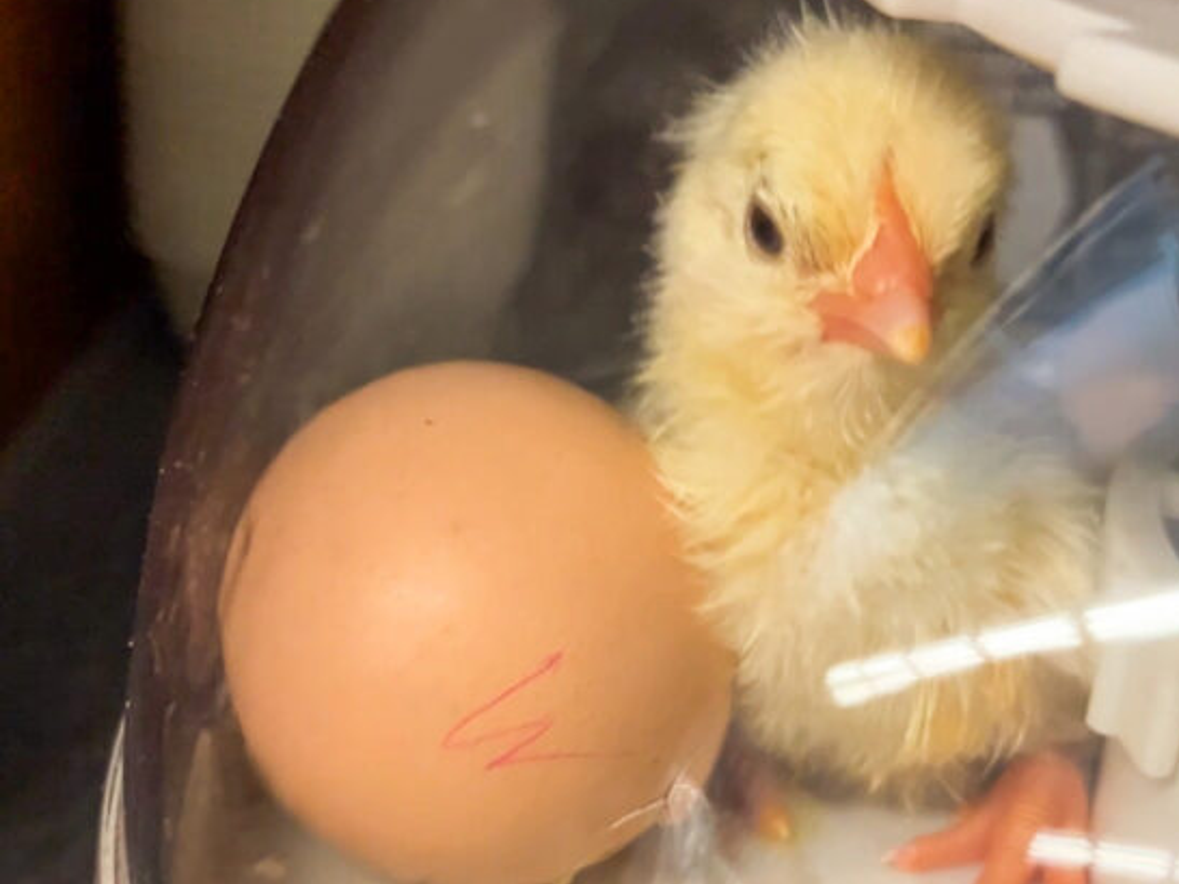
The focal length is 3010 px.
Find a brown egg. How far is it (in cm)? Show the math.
Location: (467, 632)
Edge pixels: (374, 385), (564, 880)
Size in the image = √((564 − 374)² + (880 − 385)²) = 530 px
Physical size ≈ 4.6 cm
Distance from the camera = focal length × physical size ÷ size in the image = 3010 × 4.6 ÷ 530 = 26.1 cm
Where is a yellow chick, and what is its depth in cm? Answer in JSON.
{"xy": [823, 457], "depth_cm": 26.9}
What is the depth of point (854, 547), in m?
0.266
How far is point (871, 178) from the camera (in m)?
0.254
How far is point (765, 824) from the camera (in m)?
0.275
